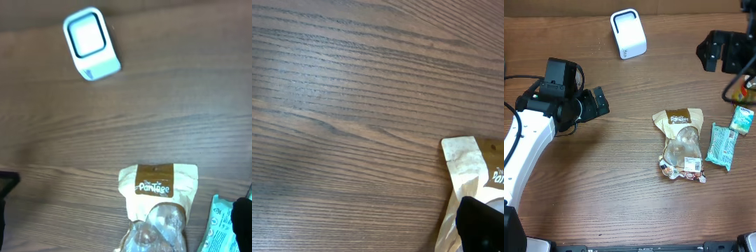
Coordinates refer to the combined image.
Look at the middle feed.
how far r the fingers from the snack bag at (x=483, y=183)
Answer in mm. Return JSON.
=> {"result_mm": 227}
